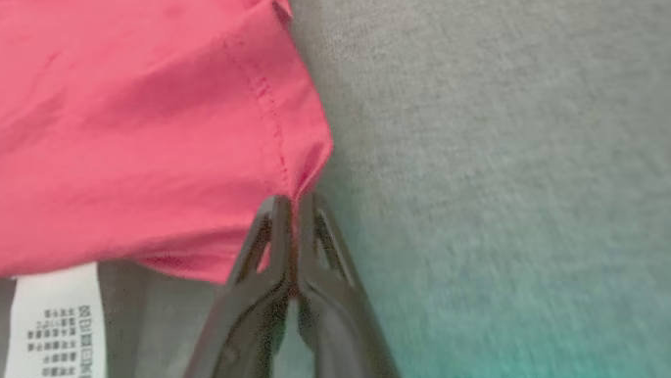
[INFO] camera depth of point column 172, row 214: 5.1 in
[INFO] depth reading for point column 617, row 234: 4.3 in
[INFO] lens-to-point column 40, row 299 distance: 4.4 in
